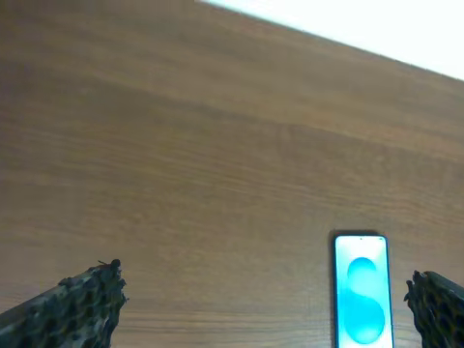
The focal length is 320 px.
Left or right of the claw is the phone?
right
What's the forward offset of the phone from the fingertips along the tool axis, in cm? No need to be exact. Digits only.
24
